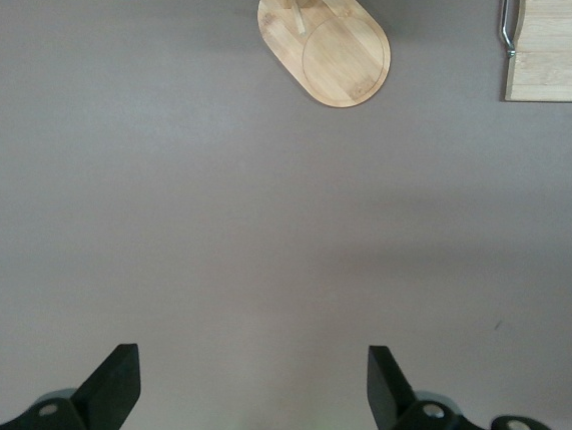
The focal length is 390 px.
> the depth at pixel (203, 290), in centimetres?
Depth: 65.1 centimetres.
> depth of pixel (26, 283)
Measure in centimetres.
I'd say 65.9 centimetres.
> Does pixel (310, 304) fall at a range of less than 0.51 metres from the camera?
no
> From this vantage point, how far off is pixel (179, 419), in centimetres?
The depth is 69.2 centimetres.
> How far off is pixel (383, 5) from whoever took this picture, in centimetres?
Depth: 57.2 centimetres.
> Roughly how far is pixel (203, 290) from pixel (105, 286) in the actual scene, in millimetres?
Around 171 millimetres, point to point.
